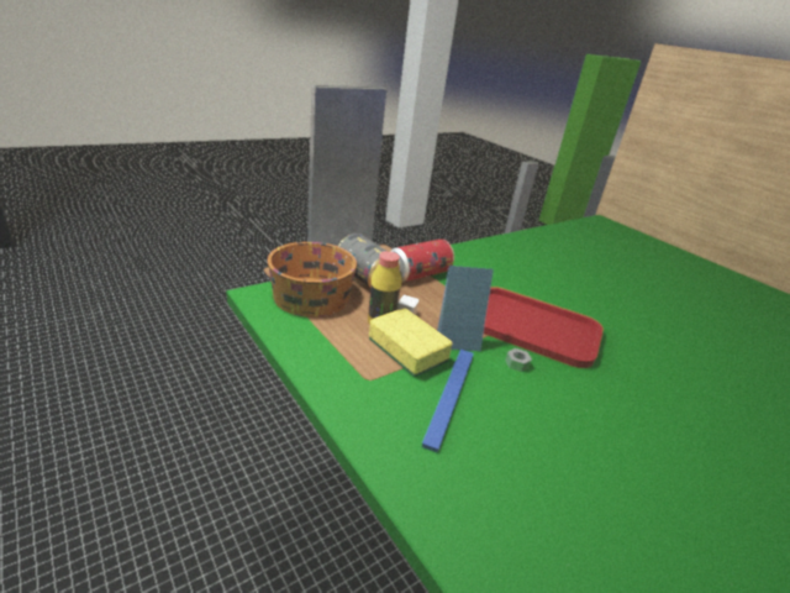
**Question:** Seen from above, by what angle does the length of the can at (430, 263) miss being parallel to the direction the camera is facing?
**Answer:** 51°.

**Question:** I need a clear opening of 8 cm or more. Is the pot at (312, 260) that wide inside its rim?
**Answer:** Yes.

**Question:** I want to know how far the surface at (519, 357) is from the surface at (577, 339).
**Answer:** 14 cm.

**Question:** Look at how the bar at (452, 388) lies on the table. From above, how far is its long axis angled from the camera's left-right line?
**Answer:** 70°.

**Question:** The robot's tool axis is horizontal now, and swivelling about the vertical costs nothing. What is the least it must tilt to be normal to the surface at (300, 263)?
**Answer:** 7°.

